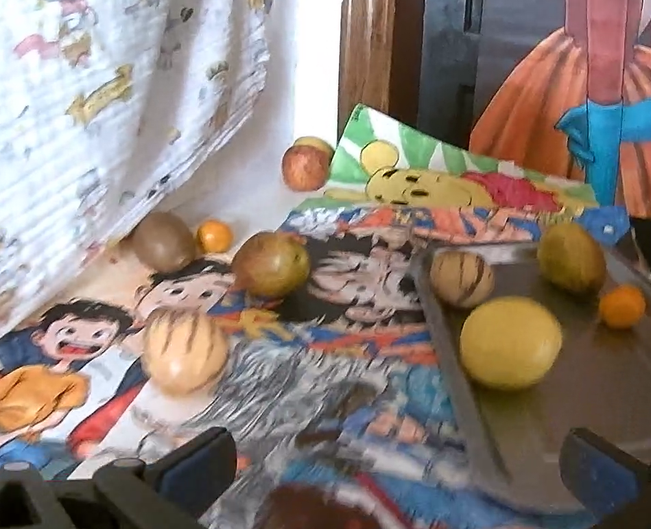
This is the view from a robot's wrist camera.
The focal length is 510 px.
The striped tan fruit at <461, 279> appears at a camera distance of 0.358 m.
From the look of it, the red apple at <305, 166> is 0.631 m from the camera.
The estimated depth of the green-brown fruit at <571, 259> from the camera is 0.371 m.
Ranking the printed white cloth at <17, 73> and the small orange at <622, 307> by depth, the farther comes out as the small orange.
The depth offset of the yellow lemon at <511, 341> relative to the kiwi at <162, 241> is -0.146 m.
